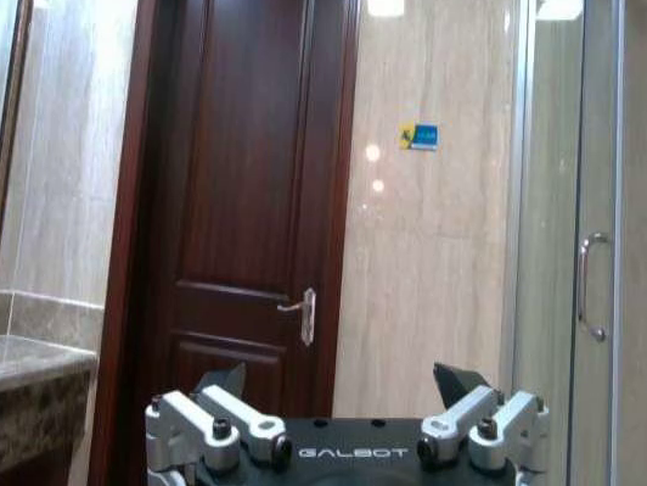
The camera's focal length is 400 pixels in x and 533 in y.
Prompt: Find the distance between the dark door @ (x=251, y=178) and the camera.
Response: Seen from the camera, the dark door @ (x=251, y=178) lies at a depth of 1.47m.

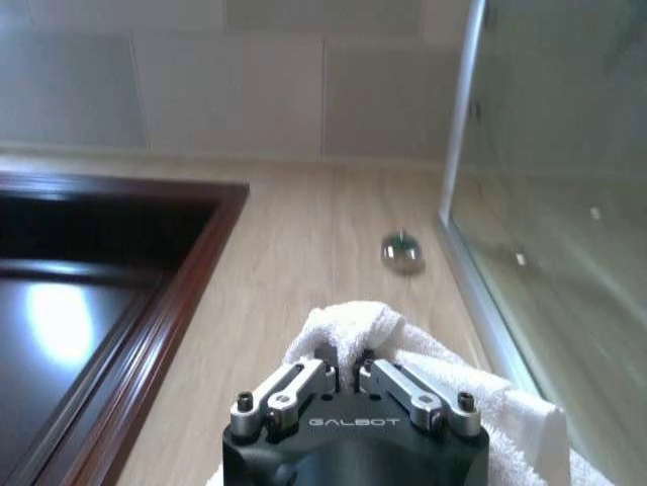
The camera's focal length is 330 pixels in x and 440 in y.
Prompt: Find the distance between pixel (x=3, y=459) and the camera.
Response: Seen from the camera, pixel (x=3, y=459) lies at a depth of 0.50m.

